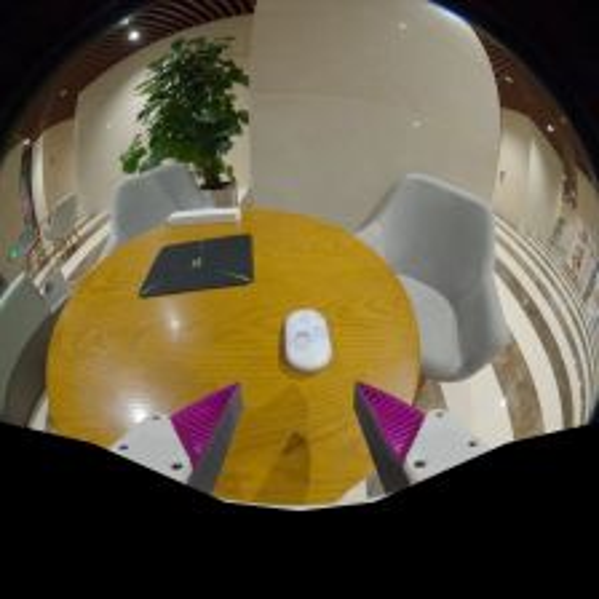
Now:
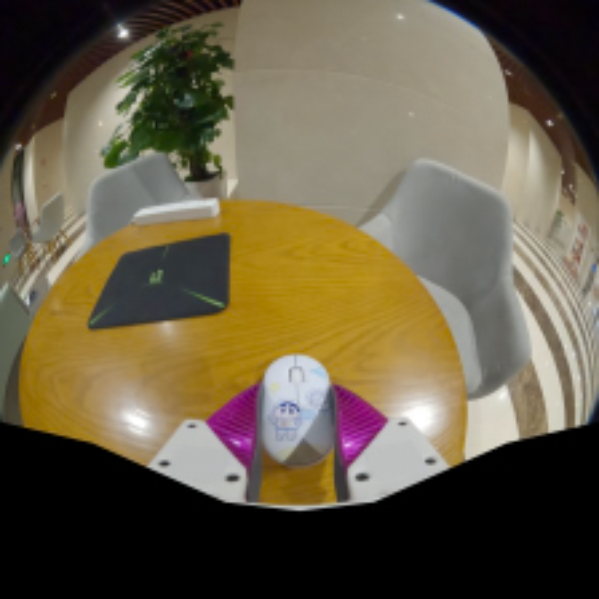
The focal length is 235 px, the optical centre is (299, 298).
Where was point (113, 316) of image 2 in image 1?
[162, 288]
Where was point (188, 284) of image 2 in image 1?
[223, 267]
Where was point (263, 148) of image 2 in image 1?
[274, 164]
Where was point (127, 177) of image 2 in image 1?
[149, 184]
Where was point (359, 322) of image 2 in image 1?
[341, 291]
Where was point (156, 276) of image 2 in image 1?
[196, 261]
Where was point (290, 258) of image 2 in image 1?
[295, 252]
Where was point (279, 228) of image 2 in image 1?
[288, 232]
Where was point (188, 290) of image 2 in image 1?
[223, 270]
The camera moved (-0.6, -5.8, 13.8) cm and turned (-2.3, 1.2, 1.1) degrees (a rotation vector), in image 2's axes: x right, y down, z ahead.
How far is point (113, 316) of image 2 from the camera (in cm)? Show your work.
In image 1: (162, 288)
Lens distortion: too large to triangulate
Estimated depth ≈ 25.9 cm
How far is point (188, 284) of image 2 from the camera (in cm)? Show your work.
In image 1: (223, 267)
Lens distortion: too large to triangulate
Estimated depth ≈ 31.0 cm
